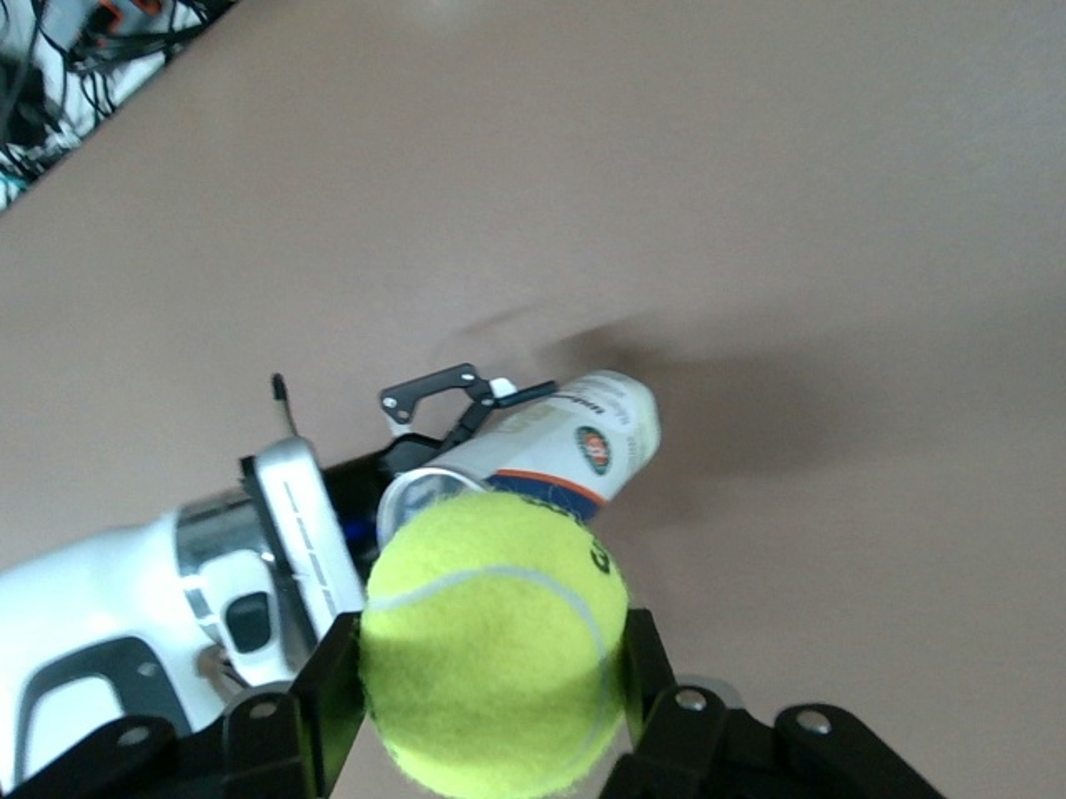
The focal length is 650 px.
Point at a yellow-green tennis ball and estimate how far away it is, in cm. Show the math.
Location: (493, 616)
Edges: (360, 640), (620, 652)
Size in the image = √((620 − 360)² + (652 − 640)²) = 260 px
Real size ≈ 5.5 cm
Depth = focal length × real size / size in the image = 650 × 5.5 / 260 = 13.8 cm
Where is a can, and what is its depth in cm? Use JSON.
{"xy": [575, 445], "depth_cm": 33.1}
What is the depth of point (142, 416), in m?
0.72
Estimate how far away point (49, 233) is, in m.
0.73
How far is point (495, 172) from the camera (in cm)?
45.1
